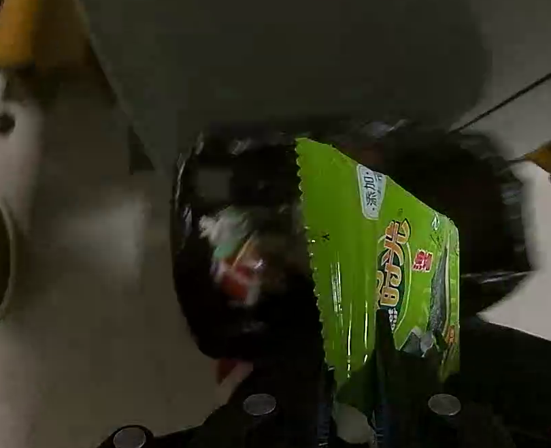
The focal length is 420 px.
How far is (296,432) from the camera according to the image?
0.252 feet

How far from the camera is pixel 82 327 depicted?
620mm

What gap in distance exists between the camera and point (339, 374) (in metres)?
0.096

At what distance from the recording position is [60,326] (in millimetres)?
615

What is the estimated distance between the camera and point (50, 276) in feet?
2.042

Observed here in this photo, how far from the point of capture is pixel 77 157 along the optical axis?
2.126 feet

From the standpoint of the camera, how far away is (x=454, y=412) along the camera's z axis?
0.073 meters

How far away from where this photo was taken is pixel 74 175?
2.118ft

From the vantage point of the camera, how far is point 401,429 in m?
0.074
